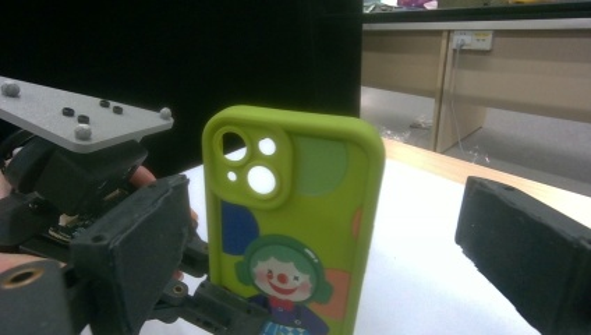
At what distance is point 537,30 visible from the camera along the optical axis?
4.004ft

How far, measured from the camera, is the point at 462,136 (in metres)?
1.845

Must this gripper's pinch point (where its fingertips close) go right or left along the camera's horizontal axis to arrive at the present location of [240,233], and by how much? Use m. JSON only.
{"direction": "left", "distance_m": 0.033}

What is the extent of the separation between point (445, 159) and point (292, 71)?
1.185m

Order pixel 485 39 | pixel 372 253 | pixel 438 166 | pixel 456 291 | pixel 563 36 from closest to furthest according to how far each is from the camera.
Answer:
pixel 456 291, pixel 372 253, pixel 438 166, pixel 563 36, pixel 485 39

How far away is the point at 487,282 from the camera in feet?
0.827

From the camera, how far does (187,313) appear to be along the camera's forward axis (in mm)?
147

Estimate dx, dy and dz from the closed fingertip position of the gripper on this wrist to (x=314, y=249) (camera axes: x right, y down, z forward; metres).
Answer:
(-0.001, 0.025, 0.015)

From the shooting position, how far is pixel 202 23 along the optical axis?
3.421 ft

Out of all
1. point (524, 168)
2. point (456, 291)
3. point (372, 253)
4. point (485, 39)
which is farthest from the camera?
point (524, 168)

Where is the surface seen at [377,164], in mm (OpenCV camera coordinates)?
(29, -2, 106)

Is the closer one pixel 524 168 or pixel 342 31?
pixel 342 31

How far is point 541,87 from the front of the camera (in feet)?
4.232

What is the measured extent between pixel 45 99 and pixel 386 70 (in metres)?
1.913

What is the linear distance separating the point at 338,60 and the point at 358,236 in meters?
1.425

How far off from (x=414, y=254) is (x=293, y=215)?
8.25 inches

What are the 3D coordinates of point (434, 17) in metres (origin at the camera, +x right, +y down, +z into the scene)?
(0.522, -0.568, 1.125)

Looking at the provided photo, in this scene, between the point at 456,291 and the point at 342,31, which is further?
the point at 342,31

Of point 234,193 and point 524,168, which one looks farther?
point 524,168

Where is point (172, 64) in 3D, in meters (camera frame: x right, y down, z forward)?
(-0.390, -0.331, 0.957)

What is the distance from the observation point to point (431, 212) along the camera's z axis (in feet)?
1.103

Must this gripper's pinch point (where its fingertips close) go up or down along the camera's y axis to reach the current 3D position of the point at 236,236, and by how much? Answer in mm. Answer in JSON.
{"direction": "down", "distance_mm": 22}

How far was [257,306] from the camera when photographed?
0.148m

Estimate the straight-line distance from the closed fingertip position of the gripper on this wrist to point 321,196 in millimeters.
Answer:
5

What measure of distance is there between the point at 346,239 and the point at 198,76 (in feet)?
3.511

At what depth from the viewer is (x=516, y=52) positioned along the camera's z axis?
1301 mm

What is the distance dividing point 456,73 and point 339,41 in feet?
2.102
